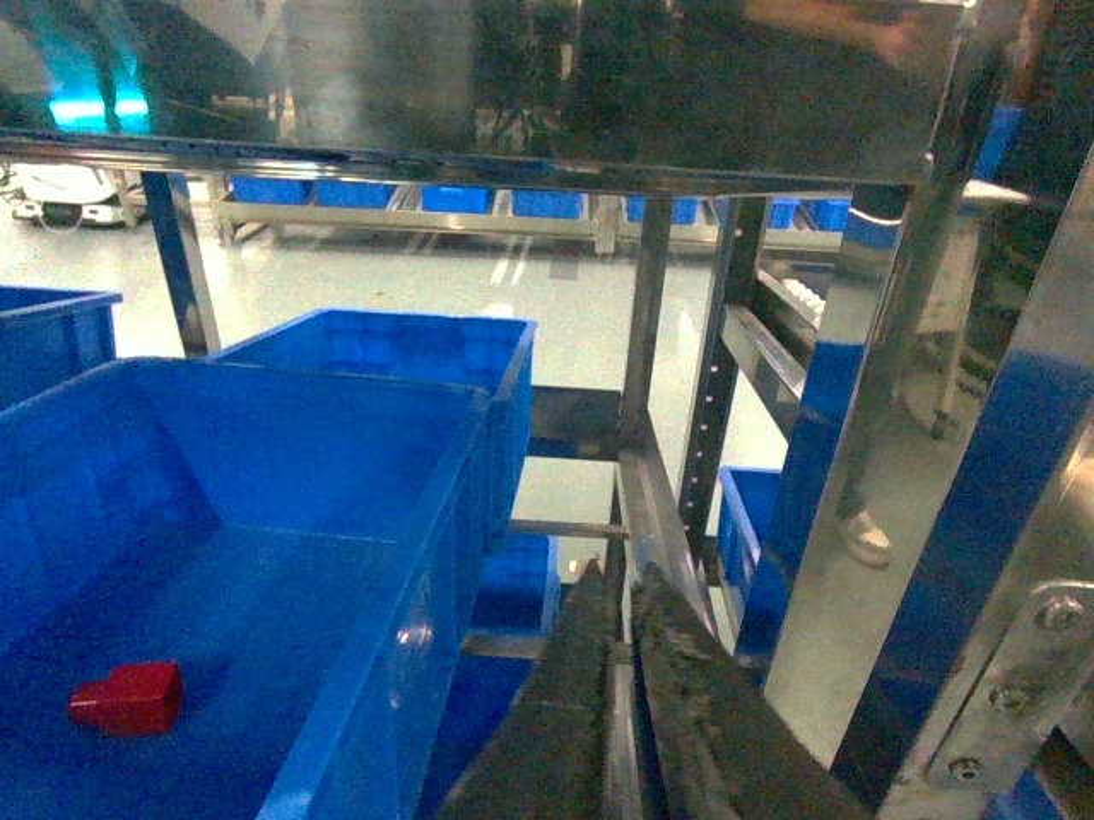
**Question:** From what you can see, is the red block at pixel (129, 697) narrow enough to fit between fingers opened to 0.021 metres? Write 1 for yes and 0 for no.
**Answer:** 0

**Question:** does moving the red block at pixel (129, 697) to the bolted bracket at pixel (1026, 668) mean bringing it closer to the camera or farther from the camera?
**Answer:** Closer.

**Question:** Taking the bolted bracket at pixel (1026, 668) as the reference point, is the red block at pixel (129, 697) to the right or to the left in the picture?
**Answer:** Left.

